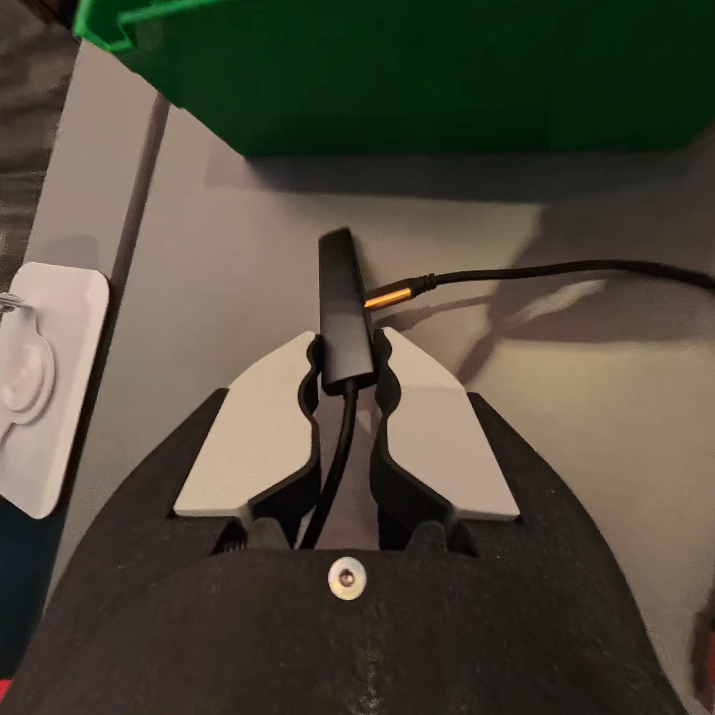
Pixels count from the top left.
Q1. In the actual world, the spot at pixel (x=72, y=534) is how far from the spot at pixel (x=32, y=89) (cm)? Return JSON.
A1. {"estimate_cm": 299.1}

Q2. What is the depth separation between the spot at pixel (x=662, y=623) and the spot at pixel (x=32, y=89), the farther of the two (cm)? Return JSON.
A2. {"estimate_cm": 177.1}

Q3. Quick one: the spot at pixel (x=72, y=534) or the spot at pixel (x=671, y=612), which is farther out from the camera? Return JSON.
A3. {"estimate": "spot at pixel (x=72, y=534)"}

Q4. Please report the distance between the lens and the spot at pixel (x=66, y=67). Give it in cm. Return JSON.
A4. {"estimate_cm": 177.2}

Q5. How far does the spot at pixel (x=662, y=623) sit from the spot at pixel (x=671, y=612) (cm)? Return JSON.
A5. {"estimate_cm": 0.5}

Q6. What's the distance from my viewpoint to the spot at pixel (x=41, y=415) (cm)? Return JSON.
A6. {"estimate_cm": 28.9}

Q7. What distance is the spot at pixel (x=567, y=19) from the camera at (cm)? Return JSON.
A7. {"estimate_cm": 10.0}

